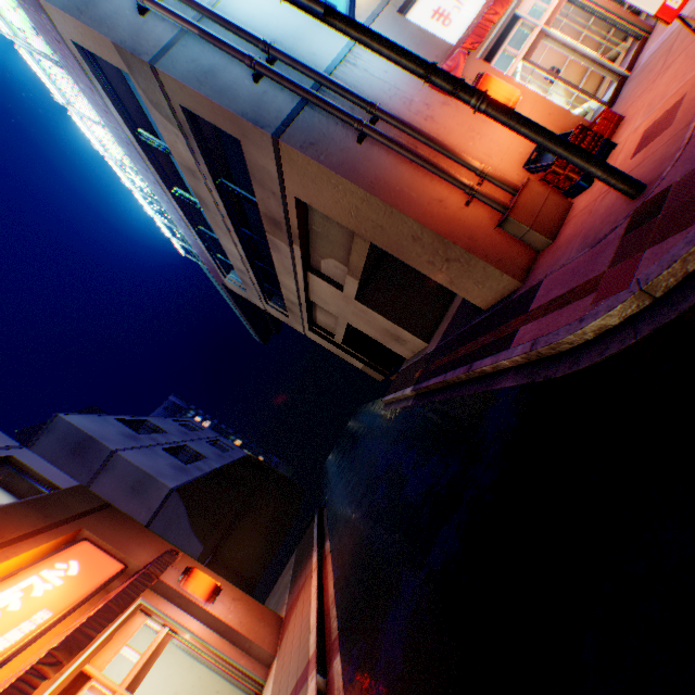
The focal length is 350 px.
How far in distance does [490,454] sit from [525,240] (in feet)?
14.6

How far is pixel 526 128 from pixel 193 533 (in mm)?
16872

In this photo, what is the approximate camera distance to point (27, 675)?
4160 mm

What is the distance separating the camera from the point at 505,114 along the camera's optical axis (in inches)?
178

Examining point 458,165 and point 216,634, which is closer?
point 458,165

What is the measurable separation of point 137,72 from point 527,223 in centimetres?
889

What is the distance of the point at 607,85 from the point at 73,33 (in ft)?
44.6

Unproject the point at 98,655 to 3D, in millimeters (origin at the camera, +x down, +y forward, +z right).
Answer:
(5347, 6035, -4328)

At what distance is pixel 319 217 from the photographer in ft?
32.4

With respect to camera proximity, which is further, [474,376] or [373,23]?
[373,23]

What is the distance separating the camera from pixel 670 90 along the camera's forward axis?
5.46 m

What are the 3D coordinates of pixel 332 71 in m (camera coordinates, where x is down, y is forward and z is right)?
(-5.95, 7.48, -0.32)

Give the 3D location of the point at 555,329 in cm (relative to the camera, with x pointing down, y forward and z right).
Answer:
(-23, 448, 268)

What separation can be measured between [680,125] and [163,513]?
18398 mm

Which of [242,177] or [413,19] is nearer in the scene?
[413,19]

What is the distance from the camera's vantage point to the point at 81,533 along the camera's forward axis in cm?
815

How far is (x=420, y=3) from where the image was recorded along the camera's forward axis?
840cm

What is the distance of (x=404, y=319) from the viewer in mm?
13227

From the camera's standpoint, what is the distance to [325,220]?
32.3 ft

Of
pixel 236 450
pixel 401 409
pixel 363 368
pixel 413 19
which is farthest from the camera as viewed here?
pixel 236 450

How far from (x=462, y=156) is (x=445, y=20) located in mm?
4387

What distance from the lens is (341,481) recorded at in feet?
49.2

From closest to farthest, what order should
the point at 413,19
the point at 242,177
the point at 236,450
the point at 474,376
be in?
the point at 474,376 < the point at 413,19 < the point at 242,177 < the point at 236,450
